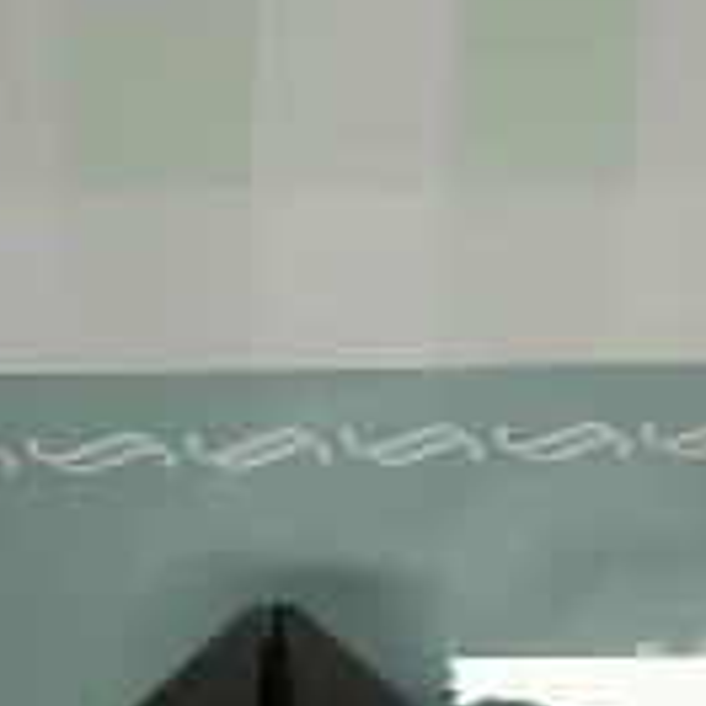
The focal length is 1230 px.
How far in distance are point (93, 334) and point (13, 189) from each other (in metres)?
0.037

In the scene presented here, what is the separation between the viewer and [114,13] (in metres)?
0.251

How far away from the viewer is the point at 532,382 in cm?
30.1

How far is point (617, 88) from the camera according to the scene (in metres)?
0.277

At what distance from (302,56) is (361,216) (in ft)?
0.125

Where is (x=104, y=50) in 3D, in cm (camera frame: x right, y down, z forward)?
(-5.1, -6.2, 25.3)

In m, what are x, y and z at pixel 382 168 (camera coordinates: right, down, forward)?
(0.006, -0.041, 0.274)

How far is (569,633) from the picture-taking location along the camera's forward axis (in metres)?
0.317

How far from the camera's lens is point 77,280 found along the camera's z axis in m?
0.271

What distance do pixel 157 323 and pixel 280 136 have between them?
5.1 centimetres

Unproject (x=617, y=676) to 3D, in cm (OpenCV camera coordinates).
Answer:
(6.9, 8.4, 32.2)

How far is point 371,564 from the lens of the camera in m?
0.302

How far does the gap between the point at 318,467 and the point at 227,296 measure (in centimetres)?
4.7

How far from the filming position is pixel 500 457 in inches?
11.82

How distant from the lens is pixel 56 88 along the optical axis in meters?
0.254

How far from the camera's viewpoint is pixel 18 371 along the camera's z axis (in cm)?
27.2

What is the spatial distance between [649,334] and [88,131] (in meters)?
0.141

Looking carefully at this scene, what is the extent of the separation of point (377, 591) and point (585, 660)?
0.196 ft
